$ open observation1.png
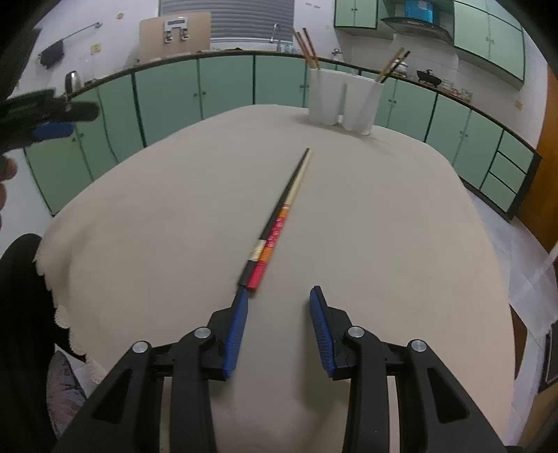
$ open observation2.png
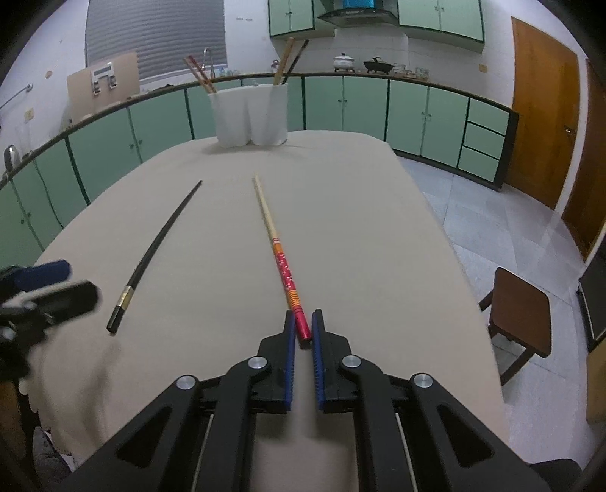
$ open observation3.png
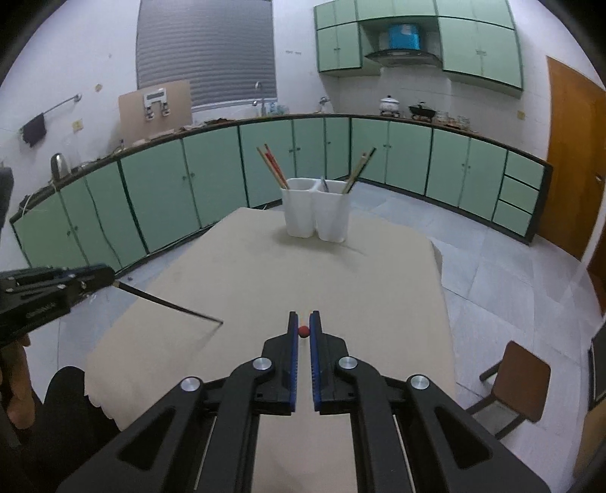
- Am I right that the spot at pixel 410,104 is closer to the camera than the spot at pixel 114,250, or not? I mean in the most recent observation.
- no
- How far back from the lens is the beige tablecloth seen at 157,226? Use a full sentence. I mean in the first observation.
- From the lens, the beige tablecloth seen at 157,226 is about 17.1 cm away.
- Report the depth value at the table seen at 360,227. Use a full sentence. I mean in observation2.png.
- The table seen at 360,227 appears at a camera distance of 19.8 cm.
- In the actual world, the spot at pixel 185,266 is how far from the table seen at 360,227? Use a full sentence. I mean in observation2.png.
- In the real scene, the spot at pixel 185,266 and the table seen at 360,227 are separated by 15.0 cm, point to point.
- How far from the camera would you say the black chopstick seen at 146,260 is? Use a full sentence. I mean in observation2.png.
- The black chopstick seen at 146,260 has a depth from the camera of 17.2 cm.
